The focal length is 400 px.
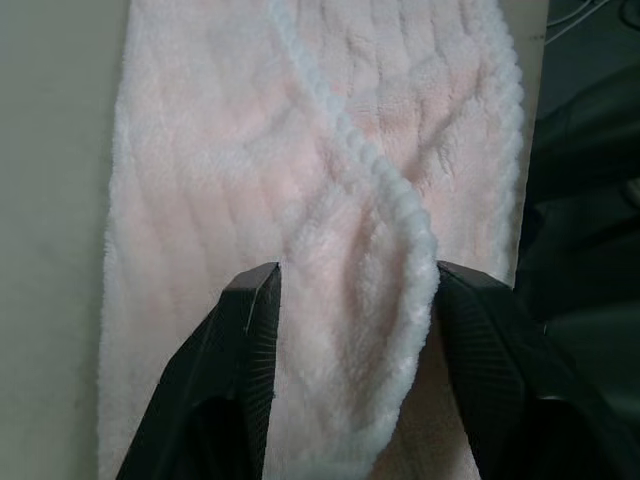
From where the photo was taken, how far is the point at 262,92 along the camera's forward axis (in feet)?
0.444

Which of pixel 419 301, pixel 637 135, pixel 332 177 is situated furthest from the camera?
pixel 637 135

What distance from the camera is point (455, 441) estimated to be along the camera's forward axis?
0.257 feet

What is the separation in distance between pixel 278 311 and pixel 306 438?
30 mm

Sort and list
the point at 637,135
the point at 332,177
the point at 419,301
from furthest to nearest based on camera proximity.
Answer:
the point at 637,135 > the point at 332,177 > the point at 419,301

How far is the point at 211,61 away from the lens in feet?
0.460

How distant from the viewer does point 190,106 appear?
13.5 centimetres

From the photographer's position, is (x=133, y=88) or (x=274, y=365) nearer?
(x=274, y=365)

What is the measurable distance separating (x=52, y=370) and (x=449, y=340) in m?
0.111

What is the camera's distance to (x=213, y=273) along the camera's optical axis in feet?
0.359

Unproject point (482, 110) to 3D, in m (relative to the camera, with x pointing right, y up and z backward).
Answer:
(0.047, 0.038, -0.114)

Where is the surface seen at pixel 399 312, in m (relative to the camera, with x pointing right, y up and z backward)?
(0.017, -0.015, -0.085)

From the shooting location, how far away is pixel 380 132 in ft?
0.383

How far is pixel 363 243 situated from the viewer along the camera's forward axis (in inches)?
3.98

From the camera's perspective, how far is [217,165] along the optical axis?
0.127 metres

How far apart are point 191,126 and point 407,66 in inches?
2.95

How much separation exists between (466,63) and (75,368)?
15.4cm

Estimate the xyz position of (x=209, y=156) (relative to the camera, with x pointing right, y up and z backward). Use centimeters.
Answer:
(-3.6, 2.8, -12.9)

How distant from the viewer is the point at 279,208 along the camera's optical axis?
0.116m

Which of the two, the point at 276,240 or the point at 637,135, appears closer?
the point at 276,240

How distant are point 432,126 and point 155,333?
0.099 meters

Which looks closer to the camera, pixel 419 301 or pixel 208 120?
pixel 419 301

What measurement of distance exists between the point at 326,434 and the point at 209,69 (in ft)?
0.405
